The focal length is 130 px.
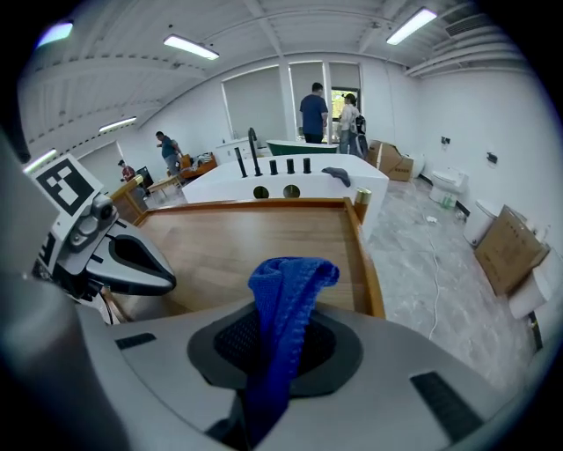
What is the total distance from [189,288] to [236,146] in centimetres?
367.5

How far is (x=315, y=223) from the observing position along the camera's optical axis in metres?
0.214

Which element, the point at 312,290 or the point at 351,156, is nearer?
the point at 312,290

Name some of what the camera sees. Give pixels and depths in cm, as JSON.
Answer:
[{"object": "cloth", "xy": [283, 299], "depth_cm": 7.8}]

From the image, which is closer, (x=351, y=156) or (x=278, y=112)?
(x=351, y=156)

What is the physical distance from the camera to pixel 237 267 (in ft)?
0.576

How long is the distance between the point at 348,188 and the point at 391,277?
0.681 meters

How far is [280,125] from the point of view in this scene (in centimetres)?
294.3

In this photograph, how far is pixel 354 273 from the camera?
14.1 cm

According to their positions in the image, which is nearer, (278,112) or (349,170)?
(349,170)

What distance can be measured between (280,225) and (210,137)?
449.6 cm

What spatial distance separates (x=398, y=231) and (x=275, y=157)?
1439mm

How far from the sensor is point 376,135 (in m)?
2.436

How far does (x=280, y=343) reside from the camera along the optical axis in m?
0.065

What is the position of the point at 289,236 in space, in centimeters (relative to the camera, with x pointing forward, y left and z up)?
(20.1, -1.7, -0.5)

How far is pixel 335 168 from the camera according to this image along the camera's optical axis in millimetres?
711

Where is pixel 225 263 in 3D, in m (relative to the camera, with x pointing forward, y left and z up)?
(0.182, 0.076, -0.043)

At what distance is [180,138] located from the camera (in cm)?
312.3
